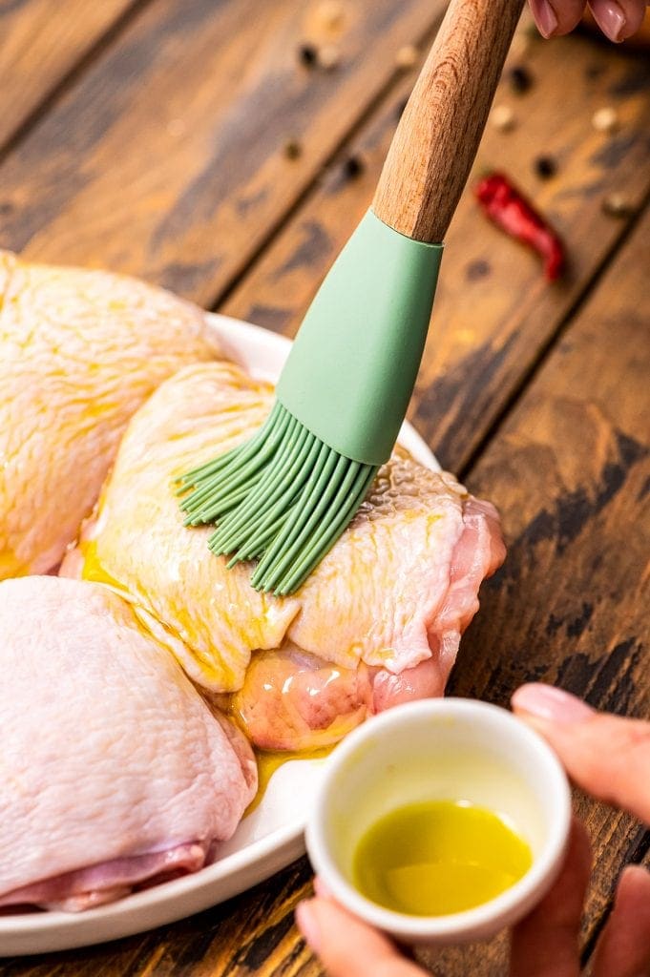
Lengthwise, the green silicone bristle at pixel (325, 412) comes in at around 0.104 meters.
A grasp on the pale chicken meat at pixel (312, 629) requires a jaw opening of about 0.109 meters.
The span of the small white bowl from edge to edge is 0.061 meters.
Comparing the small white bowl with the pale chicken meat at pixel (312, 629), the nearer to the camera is the small white bowl.
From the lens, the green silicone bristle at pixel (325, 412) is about 0.507 meters away.
